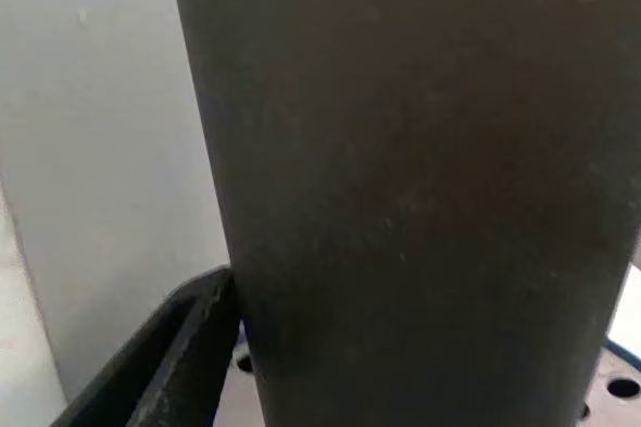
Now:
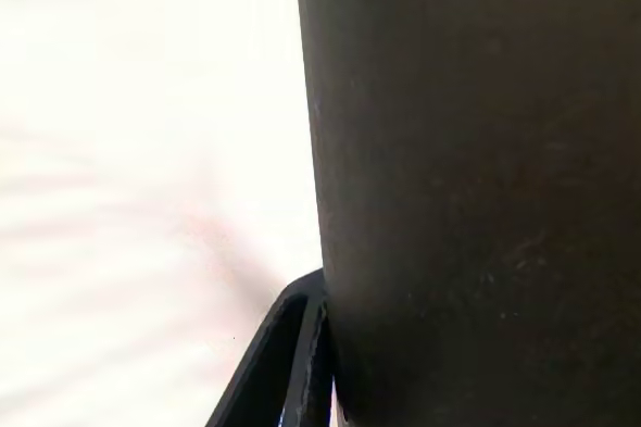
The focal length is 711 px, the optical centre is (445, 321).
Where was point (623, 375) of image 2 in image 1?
on the gripper
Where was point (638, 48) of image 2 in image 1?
on the gripper
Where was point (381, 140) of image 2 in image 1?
on the gripper
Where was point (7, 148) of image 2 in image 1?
out of view
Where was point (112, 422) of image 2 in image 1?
out of view
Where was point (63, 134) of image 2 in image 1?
out of view
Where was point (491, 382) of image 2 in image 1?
on the gripper
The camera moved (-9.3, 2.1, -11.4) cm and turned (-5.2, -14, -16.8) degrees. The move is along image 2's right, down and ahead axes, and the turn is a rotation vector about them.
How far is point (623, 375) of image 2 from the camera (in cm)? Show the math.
In image 1: it moves with the camera, so can't triangulate
Estimated depth ~ 8.6 cm
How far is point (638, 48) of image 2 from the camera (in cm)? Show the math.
In image 1: it moves with the camera, so can't triangulate
Estimated depth ~ 6.1 cm
